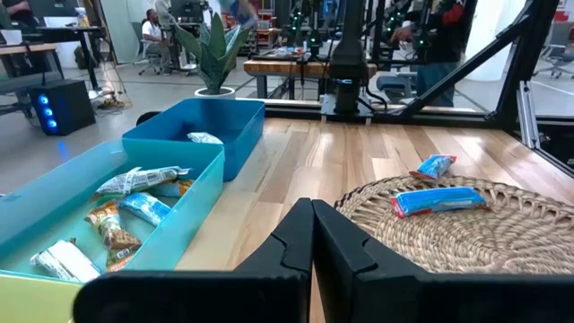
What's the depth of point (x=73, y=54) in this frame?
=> about 406.5 centimetres
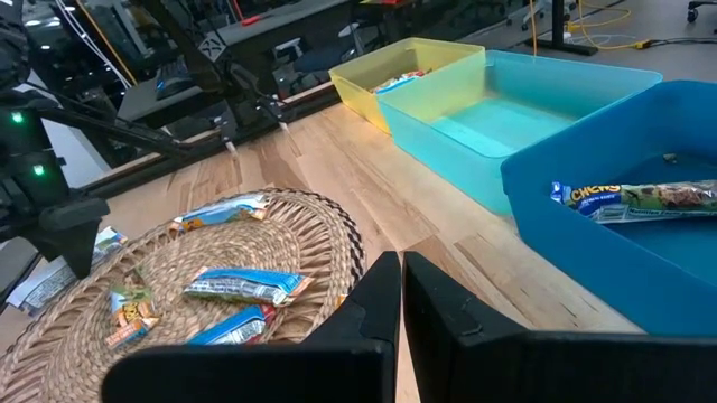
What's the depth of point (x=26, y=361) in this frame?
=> about 35.0 centimetres
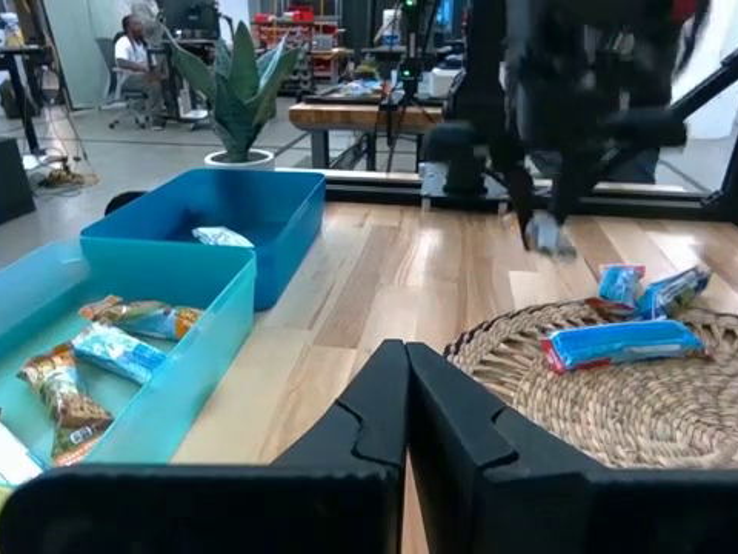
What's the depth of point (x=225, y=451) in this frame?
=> about 29.9 centimetres
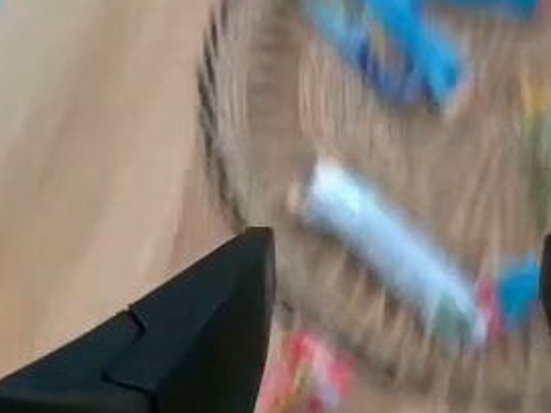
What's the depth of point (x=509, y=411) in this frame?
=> about 36.2 centimetres
